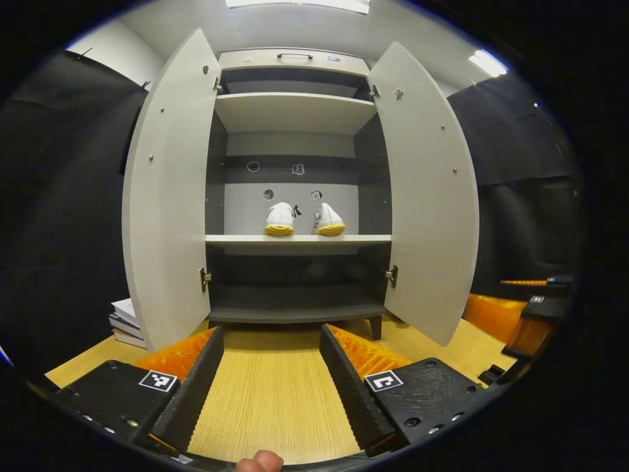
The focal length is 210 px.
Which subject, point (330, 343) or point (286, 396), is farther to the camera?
point (286, 396)

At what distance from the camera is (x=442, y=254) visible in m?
0.31

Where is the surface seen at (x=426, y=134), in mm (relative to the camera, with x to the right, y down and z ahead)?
(219, -210, 304)

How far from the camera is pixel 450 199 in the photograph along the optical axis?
285 millimetres

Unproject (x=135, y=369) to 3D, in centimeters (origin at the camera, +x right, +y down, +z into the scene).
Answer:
(-7.9, 7.3, 5.0)

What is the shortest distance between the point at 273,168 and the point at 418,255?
558 millimetres

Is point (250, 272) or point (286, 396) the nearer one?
point (286, 396)

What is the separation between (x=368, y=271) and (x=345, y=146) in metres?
0.51

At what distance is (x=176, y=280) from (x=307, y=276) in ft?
1.52

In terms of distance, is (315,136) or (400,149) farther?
(315,136)

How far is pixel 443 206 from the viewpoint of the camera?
0.30 meters

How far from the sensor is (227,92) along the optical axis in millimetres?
485

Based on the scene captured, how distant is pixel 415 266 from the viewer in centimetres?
38.7

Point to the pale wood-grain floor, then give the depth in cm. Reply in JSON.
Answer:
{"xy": [270, 387], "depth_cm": 30.1}

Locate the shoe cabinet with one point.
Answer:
[293, 62]

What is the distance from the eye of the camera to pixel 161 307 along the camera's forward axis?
0.717ft

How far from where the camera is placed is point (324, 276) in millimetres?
698

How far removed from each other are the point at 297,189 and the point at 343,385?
0.69 meters

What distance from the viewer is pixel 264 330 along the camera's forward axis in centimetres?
53.2
